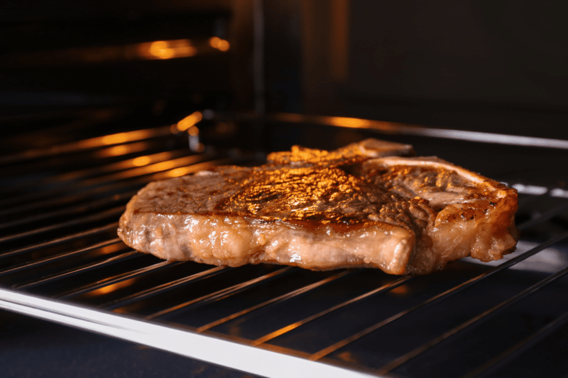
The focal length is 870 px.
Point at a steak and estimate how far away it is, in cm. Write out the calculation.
Pixel: (326, 213)
Endpoints: (121, 219), (516, 208)
Span in pixels = √((516 − 121)² + (219 − 208)²) = 395 px
True span ≈ 21.0 cm
Distance = focal length × true span ÷ span in pixels = 870 × 21.0 ÷ 395 = 46.3 cm
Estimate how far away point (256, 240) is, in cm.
45.4
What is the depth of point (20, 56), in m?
0.599
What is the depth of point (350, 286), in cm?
46.8
